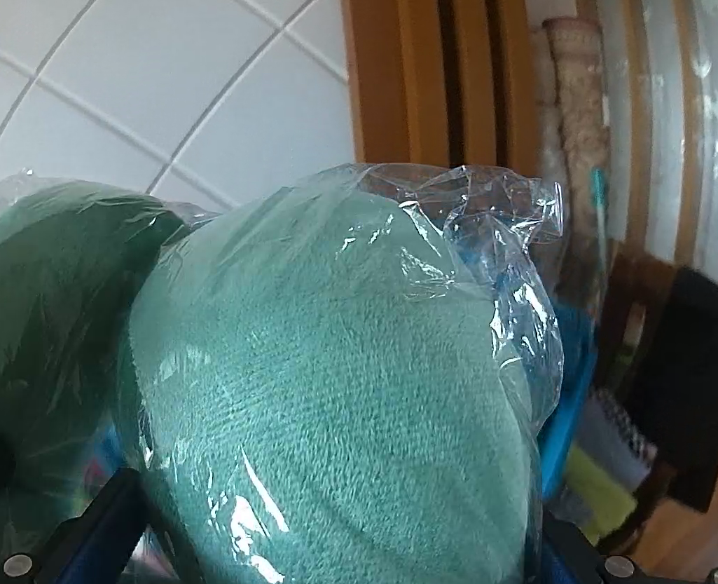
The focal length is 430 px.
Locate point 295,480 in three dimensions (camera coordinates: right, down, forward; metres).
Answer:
(-0.012, 0.035, 0.075)

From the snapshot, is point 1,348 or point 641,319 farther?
point 641,319

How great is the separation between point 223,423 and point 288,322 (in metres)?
0.024

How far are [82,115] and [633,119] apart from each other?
5.147ft

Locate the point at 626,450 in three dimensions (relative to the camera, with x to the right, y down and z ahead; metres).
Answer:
(0.572, 0.306, 0.738)

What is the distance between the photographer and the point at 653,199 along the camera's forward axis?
3.973ft

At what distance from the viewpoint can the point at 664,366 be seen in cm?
78.5

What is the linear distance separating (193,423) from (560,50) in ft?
4.520

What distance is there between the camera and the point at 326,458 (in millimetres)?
75

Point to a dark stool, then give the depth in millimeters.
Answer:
(687,382), 726 millimeters

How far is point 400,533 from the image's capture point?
0.238 feet

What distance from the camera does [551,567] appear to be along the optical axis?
7.4 centimetres

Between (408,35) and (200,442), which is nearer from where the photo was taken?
(200,442)

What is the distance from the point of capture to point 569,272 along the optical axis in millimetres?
1257

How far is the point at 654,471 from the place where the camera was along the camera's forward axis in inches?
28.80

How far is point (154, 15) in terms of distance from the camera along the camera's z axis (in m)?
0.774

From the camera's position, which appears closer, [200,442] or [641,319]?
[200,442]

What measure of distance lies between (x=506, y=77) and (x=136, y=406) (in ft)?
3.793
